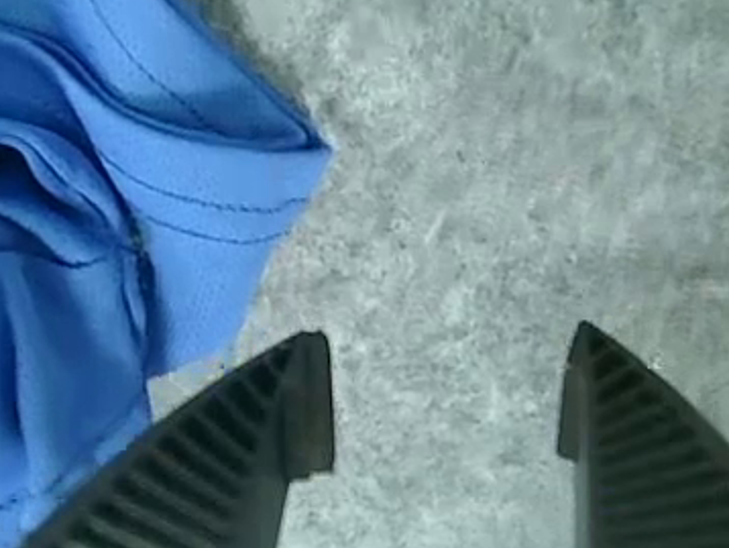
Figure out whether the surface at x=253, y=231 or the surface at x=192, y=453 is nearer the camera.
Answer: the surface at x=192, y=453
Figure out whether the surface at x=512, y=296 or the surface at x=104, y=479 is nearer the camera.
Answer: the surface at x=104, y=479
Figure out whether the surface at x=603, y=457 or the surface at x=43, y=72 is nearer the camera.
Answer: the surface at x=603, y=457
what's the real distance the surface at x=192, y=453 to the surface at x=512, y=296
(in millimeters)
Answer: approximately 101 millimeters
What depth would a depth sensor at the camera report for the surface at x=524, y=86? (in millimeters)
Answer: approximately 169 millimeters
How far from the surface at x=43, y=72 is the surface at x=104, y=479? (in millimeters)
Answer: approximately 86 millimeters
